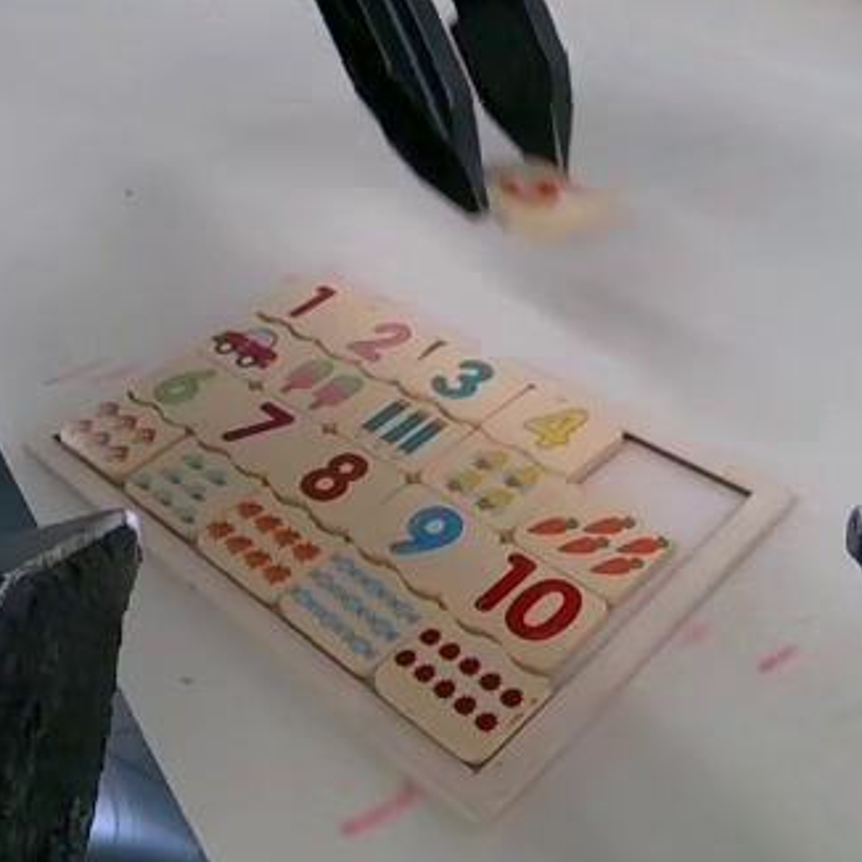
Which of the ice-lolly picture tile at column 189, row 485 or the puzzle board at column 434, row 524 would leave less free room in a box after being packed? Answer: the puzzle board
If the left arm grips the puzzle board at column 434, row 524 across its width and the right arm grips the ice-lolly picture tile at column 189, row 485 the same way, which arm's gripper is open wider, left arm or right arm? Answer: left arm
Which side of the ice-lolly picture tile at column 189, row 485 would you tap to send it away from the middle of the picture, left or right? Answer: right
